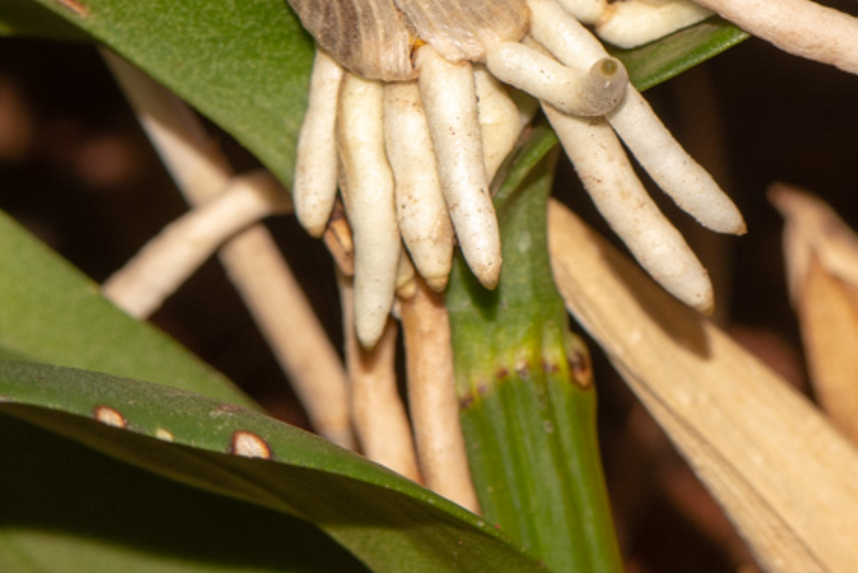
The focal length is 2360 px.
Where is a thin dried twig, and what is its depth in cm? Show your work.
Pixel: (193, 241)
Edge pixels: (110, 301), (276, 178)
Span in the image = √((276 − 110)² + (301 − 178)²) = 207 px
Physical span ≈ 1.9 cm
Distance from the camera = focal length × physical span / span in the image = 2360 × 1.9 / 207 = 21.7 cm
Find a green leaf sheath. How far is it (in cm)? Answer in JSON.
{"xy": [539, 419], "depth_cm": 19.3}
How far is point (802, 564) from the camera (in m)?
0.21
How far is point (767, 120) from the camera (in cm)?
29.1
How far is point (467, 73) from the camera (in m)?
0.18
